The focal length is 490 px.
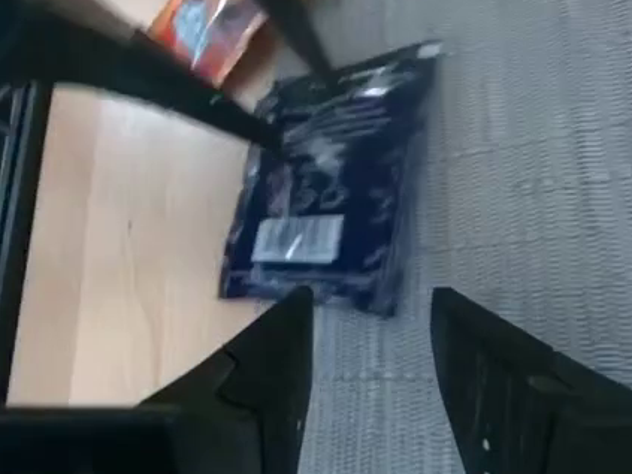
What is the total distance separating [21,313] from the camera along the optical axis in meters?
0.22

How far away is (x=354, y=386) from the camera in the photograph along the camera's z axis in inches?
4.84

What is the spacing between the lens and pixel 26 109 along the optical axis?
26.5cm

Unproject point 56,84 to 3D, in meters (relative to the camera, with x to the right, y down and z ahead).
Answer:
(-0.060, -0.035, 0.114)

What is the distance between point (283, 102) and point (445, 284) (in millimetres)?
81

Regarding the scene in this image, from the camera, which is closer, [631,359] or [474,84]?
[631,359]

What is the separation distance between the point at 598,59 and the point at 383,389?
0.10 metres

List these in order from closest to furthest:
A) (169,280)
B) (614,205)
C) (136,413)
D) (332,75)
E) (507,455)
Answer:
(136,413), (507,455), (614,205), (332,75), (169,280)

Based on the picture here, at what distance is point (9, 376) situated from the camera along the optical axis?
0.693 ft

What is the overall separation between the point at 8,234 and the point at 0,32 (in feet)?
0.53

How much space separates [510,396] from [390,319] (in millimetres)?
53

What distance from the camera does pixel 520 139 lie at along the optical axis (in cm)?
11.7

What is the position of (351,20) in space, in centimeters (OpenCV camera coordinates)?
(1.2, -7.1, 15.9)

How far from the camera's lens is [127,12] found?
0.24m

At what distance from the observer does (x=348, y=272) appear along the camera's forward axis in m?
0.13

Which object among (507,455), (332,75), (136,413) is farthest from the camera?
(332,75)

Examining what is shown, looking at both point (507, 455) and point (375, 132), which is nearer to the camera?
point (507, 455)

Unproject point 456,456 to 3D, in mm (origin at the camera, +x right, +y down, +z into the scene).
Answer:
(31, 48, 105)

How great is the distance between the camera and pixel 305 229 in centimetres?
13.8

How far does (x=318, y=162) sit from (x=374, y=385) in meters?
0.06

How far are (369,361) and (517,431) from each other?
5.6 cm

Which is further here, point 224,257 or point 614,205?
point 224,257

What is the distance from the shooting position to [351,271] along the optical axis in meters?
0.13
